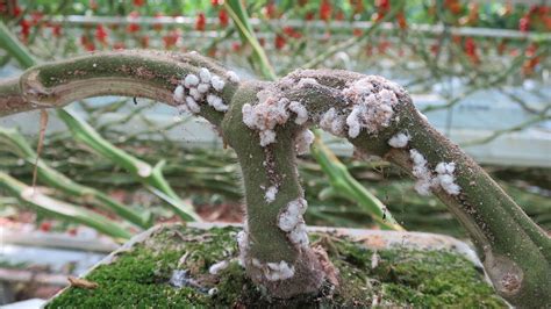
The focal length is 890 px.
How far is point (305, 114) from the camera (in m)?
0.24
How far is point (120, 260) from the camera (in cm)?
31.5
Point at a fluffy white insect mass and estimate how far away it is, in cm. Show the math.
Pixel: (371, 103)
Edges: (352, 137), (384, 79)
Size in the image = √((384 - 352)² + (137 - 79)²) = 66 px
Physical size ≈ 1.8 cm
Distance from the camera = focal length × physical size / size in the image = 890 × 1.8 / 66 = 24.3 cm
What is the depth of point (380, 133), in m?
0.24
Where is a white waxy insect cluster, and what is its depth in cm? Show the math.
Pixel: (271, 114)
Edges: (243, 121), (305, 108)
Size in the image = √((305 - 243)² + (121 - 108)²) = 63 px
Physical size ≈ 1.7 cm
Distance from the camera = focal length × physical size / size in the image = 890 × 1.7 / 63 = 24.0 cm
